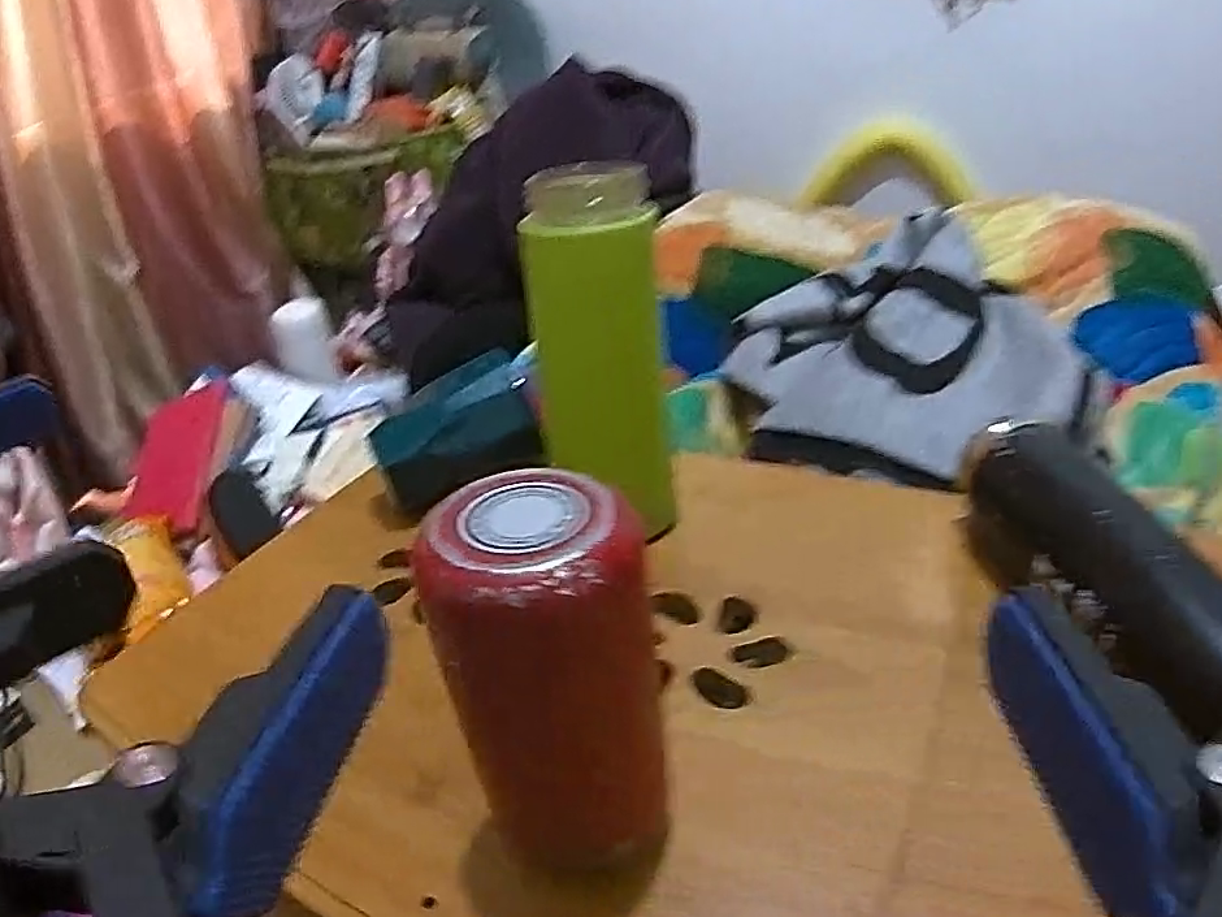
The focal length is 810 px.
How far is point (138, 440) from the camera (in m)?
1.571
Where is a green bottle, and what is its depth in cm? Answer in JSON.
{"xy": [584, 233], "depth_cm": 33.4}
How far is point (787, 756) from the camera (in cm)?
26.9
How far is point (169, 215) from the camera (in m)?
1.592
